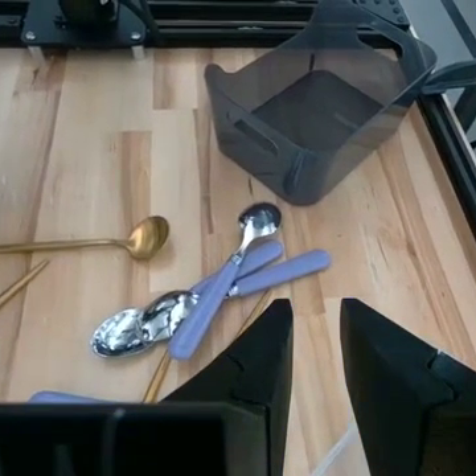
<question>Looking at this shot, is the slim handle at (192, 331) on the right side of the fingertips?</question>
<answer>Nope</answer>
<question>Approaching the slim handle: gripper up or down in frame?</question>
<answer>Down</answer>
